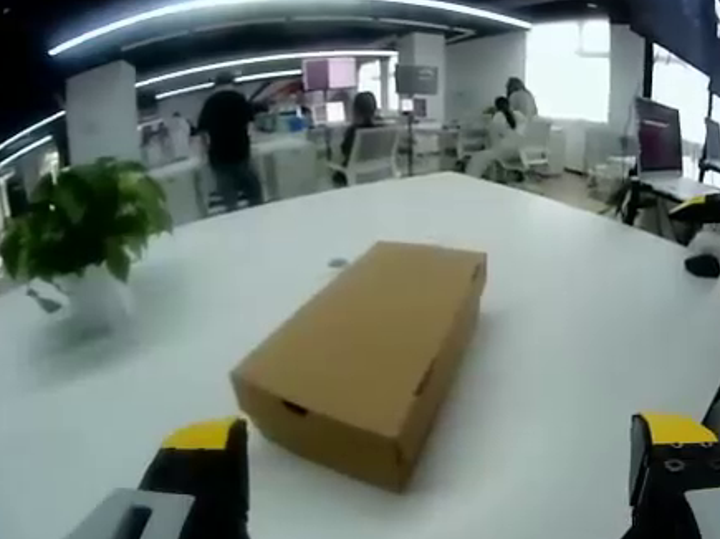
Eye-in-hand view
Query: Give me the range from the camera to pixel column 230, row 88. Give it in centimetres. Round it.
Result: Pixel column 230, row 88 sits about 242 cm away.
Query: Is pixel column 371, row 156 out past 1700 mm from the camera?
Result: Yes
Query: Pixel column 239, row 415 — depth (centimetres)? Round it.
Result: Around 35 cm.
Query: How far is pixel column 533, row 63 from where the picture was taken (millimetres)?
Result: The camera is 4453 mm from pixel column 533, row 63.
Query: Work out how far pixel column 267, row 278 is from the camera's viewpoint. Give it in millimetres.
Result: About 639 mm from the camera.
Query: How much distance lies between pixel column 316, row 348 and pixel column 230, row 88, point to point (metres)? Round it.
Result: It comes to 2.80 m.
